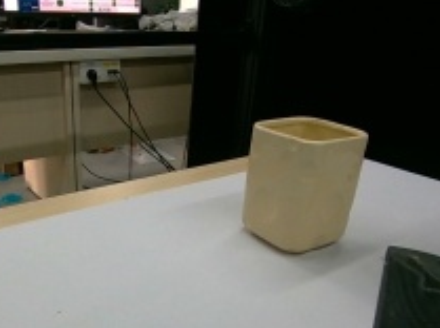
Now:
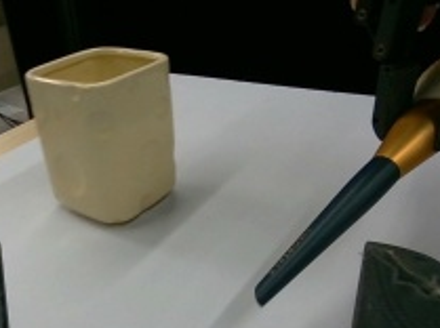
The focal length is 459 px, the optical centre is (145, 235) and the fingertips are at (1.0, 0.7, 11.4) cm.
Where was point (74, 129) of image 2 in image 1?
[283, 170]
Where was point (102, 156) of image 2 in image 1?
[298, 196]
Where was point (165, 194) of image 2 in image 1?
[332, 241]
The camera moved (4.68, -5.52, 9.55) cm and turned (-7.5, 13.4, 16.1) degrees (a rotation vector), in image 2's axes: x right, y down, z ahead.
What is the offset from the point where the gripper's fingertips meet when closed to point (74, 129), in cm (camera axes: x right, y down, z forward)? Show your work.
Match in image 1: (283, 170)
Lens distortion: small
Without the rotation = (283, 170) rotated by (7.5, -13.4, -16.1) degrees = (144, 90)
Parallax in x = 144 − 74 = 70 px
Pixels from centre = 144 − 145 = -1 px
Depth = (focal length × move right − pixels from centre × move ahead) ÷ parallax = (459 × 4.68 − (-1) × 9.55) ÷ 70 = (2148.12 − (-9.55)) ÷ 70 = 2157.67 ÷ 70 = 30.8 cm
Right of the camera = (x − centre x) × depth ÷ focal length = (74 − 145) × 30.8 ÷ 459 = -4.8 cm
Down from the camera = (y − centre y) × depth ÷ focal length = (129 − 235) × 30.8 ÷ 459 = -7.1 cm
Offset = (right, down, depth) − fingertips = (-4.8, -7.1, 30.8) − (1.0, 0.7, 11.4) = (-5.8, -7.8, 19.4) cm
Would the fingertips close on that exact spot? no
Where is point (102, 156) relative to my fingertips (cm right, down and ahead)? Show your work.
Match in image 1: (298, 196)
Lens distortion: small
Without the rotation = (298, 196) rotated by (7.5, -13.4, -16.1) degrees = (164, 112)
Parallax in x = 164 − 102 = 62 px
Pixels from centre = 164 − 145 = 19 px
Depth = (focal length × move right − pixels from centre × move ahead) ÷ parallax = (459 × 4.68 − 19 × 9.55) ÷ 62 = (2148.12 − 181.45) ÷ 62 = 1966.67 ÷ 62 = 31.7 cm
Right of the camera = (x − centre x) × depth ÷ focal length = (102 − 145) × 31.7 ÷ 459 = -3.0 cm
Down from the camera = (y − centre y) × depth ÷ focal length = (156 − 235) × 31.7 ÷ 459 = -5.5 cm
Offset = (right, down, depth) − fingertips = (-3.0, -5.5, 31.7) − (1.0, 0.7, 11.4) = (-4.0, -6.2, 20.3) cm
Would the fingertips close on that exact spot? no
